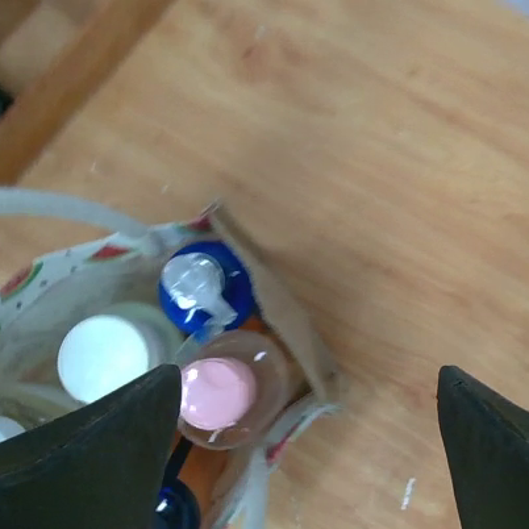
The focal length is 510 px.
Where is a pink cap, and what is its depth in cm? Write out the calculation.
Position in the image: (217, 392)
Edge pixels: (218, 358), (218, 430)
Size in the image = 430 − 358 = 72 px
Actual size ≈ 3.0 cm
Depth = focal length × actual size / size in the image = 510 × 3.0 / 72 = 21.2 cm
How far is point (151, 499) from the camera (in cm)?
12.8
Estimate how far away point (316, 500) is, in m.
0.408
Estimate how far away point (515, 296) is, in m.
0.425
